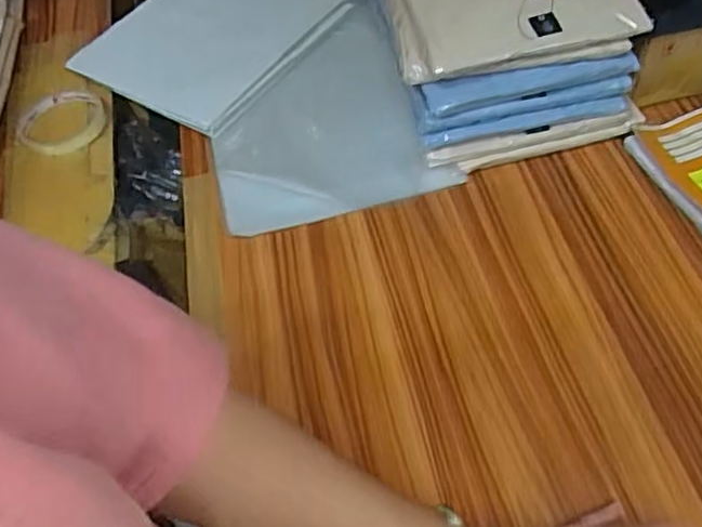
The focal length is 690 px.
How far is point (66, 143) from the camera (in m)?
0.71
